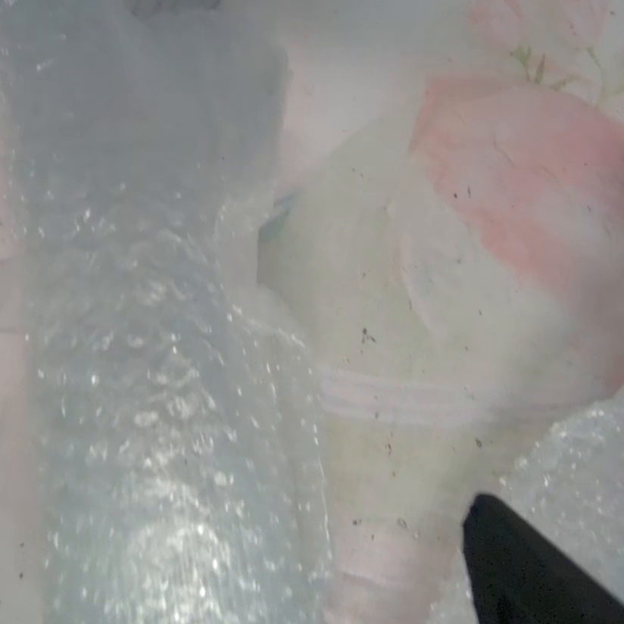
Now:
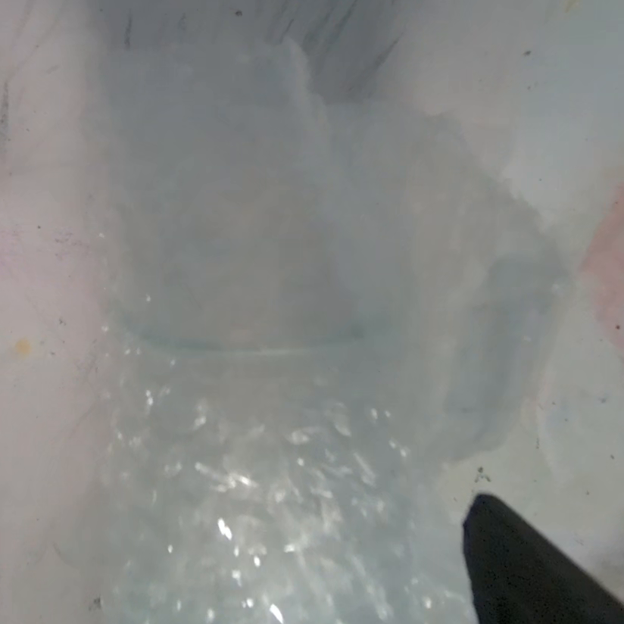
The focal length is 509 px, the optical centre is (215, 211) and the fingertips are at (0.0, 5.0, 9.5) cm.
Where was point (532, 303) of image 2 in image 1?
[376, 182]
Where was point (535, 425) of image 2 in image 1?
[404, 287]
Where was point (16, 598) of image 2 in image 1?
out of view
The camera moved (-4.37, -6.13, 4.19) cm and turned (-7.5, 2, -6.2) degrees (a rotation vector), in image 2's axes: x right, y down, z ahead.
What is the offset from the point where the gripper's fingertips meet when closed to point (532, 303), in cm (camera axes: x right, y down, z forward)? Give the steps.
Match in image 1: (376, 182)
Lens distortion: small
Without the rotation = (376, 182) rotated by (7.5, -2, 6.2) degrees = (365, 132)
Parallax in y = 132 - 303 = -171 px
Pixels from centre = 132 - 211 = -79 px
Depth = (focal length * move down - pixels from centre * move ahead) / parallax = (509 * (-6.13) - (-79) * 4.19) / (-171) = (-3120.17 - (-331.01)) / (-171) = -2789.16 / (-171) = 16.3 cm
Right of the camera: about 10.2 cm
Down from the camera: about 2.7 cm
From the fingertips = (right, down, depth) - fingertips = (10.2, 2.7, 16.3) - (0.0, 5.0, 9.5) = (10.2, -2.3, 6.8) cm
Between the fingers? no
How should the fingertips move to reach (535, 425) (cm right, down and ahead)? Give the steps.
Match in image 1: (404, 287)
Lens distortion: small
Without the rotation = (404, 287) rotated by (7.5, -2, 6.2) degrees = (376, 238)
Parallax in y = 238 - 425 = -187 px
Pixels from centre = 238 - 211 = 27 px
Depth = (focal length * move down - pixels from centre * move ahead) / parallax = (509 * (-6.13) - 27 * 4.19) / (-187) = (-3120.17 - 113.13) / (-187) = -3233.3 / (-187) = 17.3 cm
Right of the camera: about 10.9 cm
Down from the camera: about 6.8 cm
From the fingertips = (right, down, depth) - fingertips = (10.9, 6.8, 17.3) - (0.0, 5.0, 9.5) = (10.9, 1.8, 7.8) cm
Between the fingers? no
